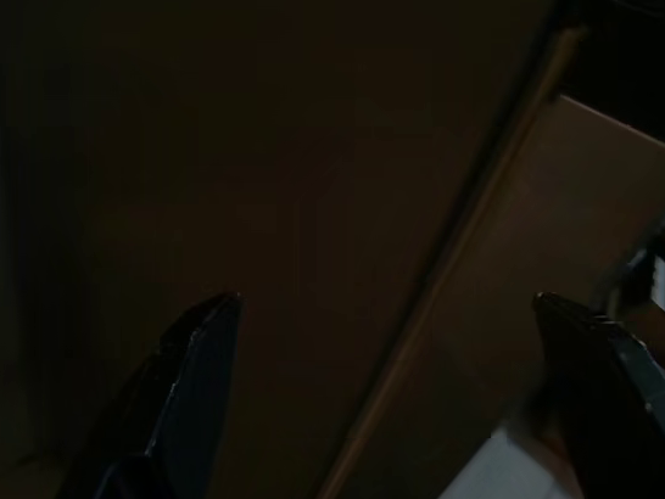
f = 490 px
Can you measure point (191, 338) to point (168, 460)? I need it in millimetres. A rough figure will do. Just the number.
21
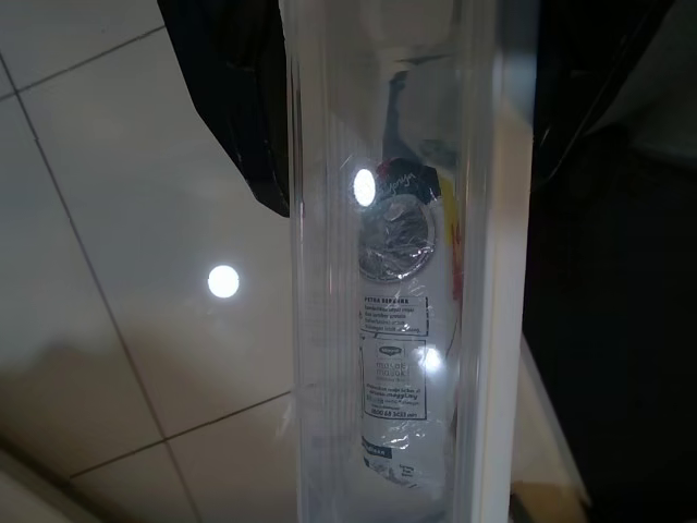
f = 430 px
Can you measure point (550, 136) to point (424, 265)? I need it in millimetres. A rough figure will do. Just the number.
48
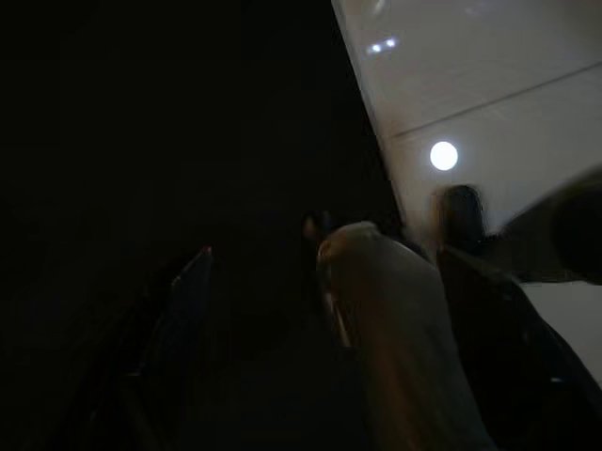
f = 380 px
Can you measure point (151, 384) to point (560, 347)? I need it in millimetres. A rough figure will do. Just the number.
77
